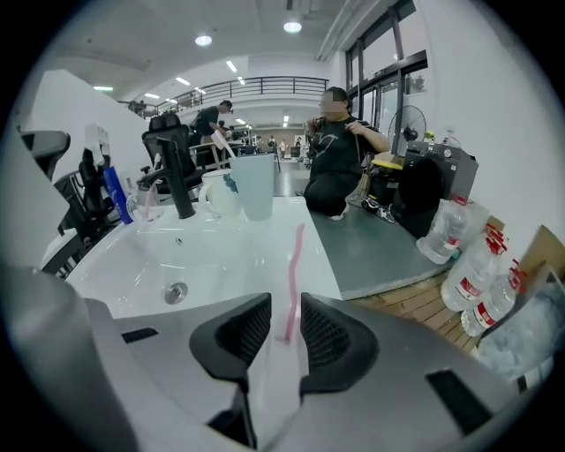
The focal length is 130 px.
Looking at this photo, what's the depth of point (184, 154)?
around 114.3 centimetres

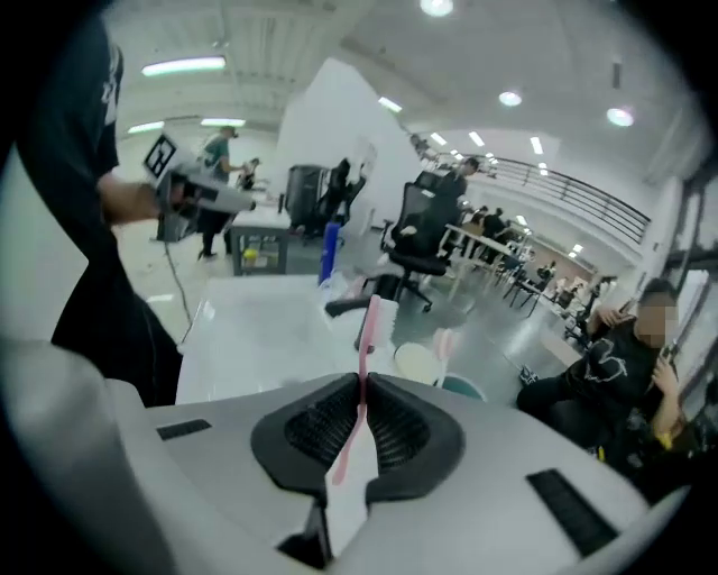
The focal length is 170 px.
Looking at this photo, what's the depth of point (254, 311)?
around 36.7 centimetres

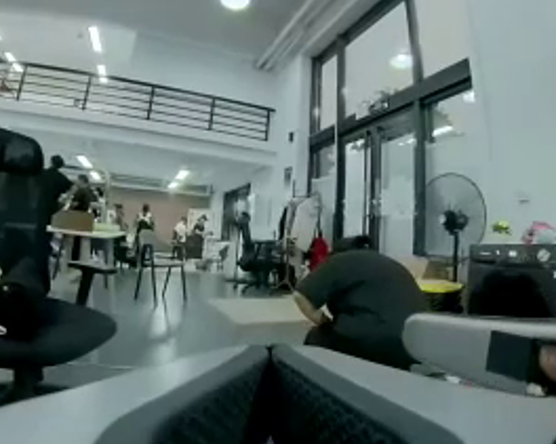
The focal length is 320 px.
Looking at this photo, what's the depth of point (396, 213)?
around 400.6 centimetres

